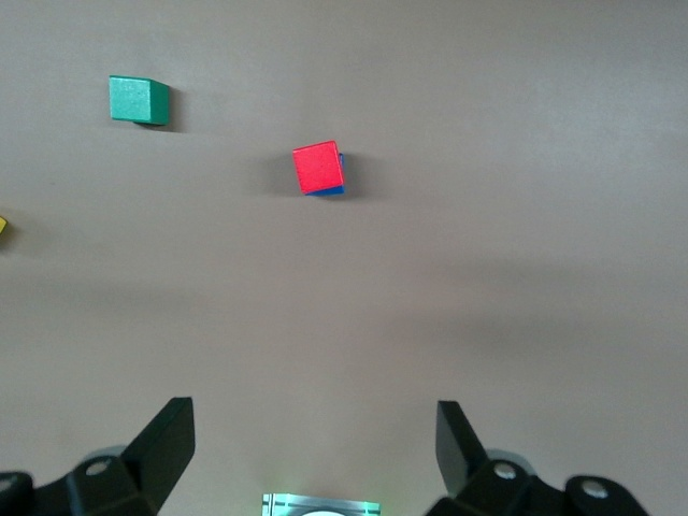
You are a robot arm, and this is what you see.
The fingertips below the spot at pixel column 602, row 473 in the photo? No.
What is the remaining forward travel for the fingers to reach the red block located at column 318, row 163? About 0.314m, forward only.
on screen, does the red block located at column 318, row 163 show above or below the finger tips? In the photo, the red block located at column 318, row 163 is above the finger tips.
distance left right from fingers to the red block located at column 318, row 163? Roughly 0.017m to the left for the red block located at column 318, row 163.
